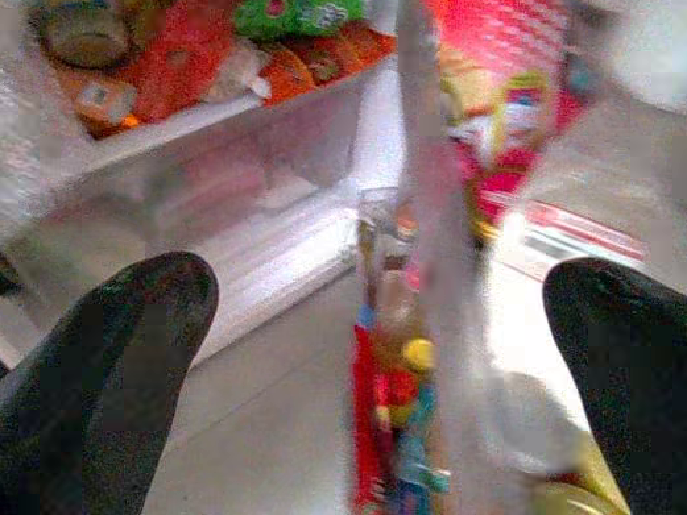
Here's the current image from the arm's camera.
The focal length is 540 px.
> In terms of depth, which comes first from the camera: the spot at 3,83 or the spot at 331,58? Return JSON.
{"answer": "spot at 3,83"}
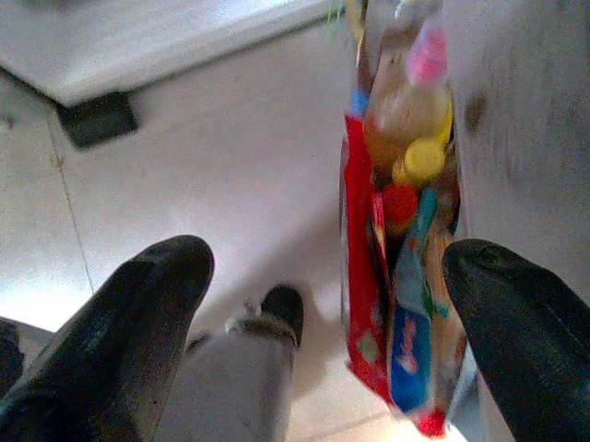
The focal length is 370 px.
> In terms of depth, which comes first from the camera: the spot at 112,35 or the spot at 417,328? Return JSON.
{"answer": "spot at 417,328"}
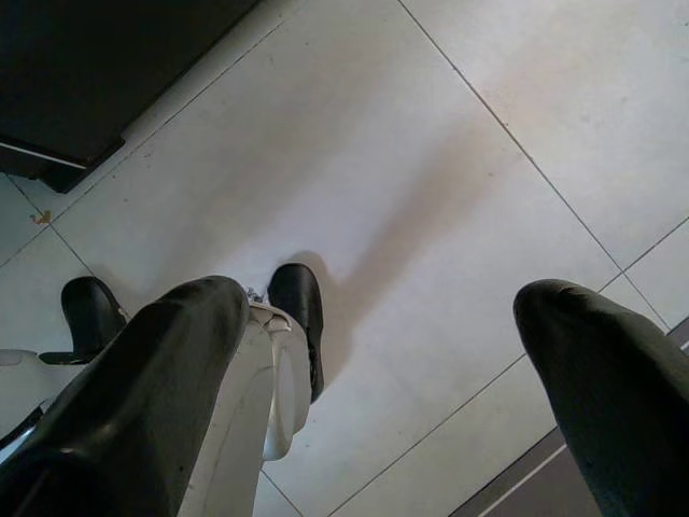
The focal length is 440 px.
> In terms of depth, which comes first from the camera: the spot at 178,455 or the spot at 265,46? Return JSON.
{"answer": "spot at 178,455"}
